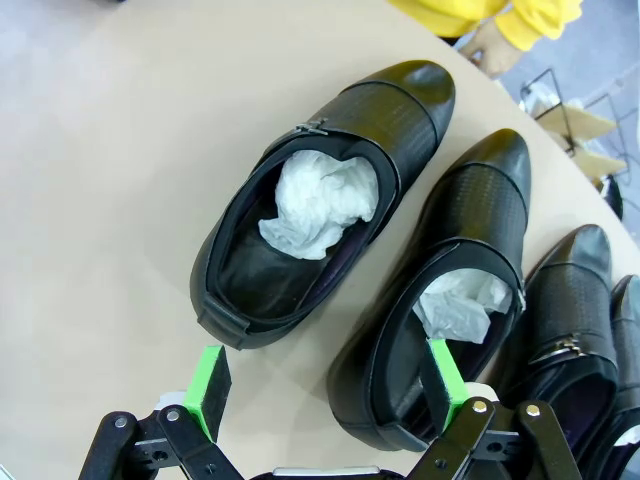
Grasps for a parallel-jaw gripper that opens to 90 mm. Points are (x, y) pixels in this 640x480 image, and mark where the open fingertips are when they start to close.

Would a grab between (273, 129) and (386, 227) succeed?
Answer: Yes

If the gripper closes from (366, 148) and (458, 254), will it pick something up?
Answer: No

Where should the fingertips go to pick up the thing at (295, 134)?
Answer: [[285, 123], [388, 225]]

